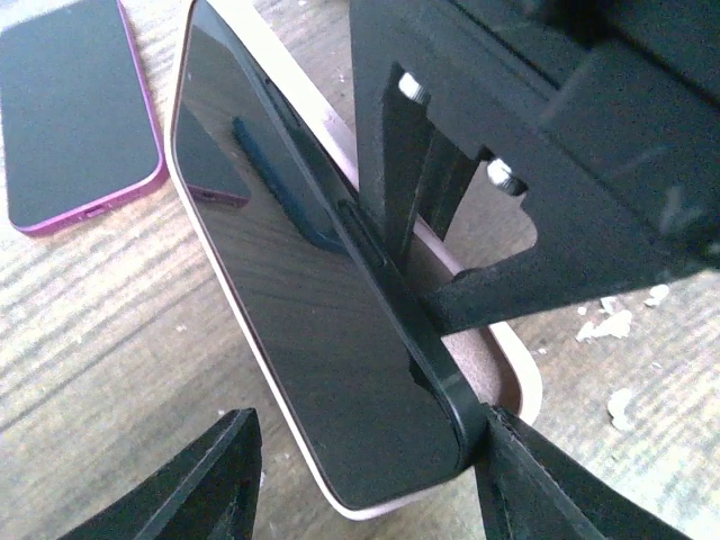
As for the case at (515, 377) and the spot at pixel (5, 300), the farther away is the spot at pixel (5, 300).
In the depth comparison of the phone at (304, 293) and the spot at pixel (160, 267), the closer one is the phone at (304, 293).
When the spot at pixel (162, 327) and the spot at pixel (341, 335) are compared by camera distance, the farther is the spot at pixel (162, 327).
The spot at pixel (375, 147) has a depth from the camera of 8.5 cm.
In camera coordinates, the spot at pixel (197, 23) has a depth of 12.3 cm.
